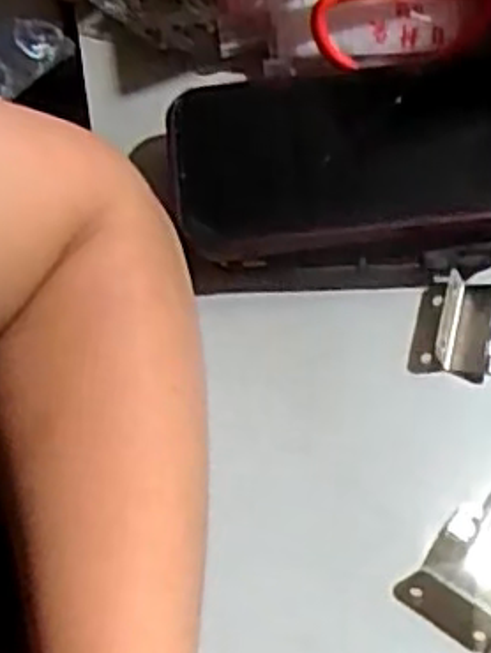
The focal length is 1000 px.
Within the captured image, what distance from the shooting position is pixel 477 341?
395mm

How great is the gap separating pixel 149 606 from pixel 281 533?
0.072 metres

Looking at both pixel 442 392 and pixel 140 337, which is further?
pixel 442 392

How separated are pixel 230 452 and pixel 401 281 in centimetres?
10.2

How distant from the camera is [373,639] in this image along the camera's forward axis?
0.352 m

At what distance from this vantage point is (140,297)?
0.334m

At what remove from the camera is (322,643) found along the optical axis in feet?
1.151

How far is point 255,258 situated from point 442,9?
14.0 centimetres

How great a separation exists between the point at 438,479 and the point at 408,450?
16mm

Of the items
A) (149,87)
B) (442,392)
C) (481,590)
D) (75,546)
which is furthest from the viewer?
(149,87)

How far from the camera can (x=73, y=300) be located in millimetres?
327

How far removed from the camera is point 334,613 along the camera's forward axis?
1.165 ft

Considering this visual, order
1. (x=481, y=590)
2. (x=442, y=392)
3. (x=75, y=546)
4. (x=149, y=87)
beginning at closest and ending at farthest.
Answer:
(x=75, y=546) < (x=481, y=590) < (x=442, y=392) < (x=149, y=87)

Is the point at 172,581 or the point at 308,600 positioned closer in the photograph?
the point at 172,581

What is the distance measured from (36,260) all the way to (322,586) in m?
0.152

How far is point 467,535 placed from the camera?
0.363 m

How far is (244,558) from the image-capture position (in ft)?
1.180

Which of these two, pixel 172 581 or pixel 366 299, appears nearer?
pixel 172 581

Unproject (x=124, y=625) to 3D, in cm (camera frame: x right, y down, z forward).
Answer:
(-3.5, 8.8, 29.8)

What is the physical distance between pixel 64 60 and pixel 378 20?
14.8 cm

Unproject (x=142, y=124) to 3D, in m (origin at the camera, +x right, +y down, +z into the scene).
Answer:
(-0.045, -0.089, 0.447)

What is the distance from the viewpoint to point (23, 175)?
1.087 ft

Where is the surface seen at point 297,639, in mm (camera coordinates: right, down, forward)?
(18, 110, 351)
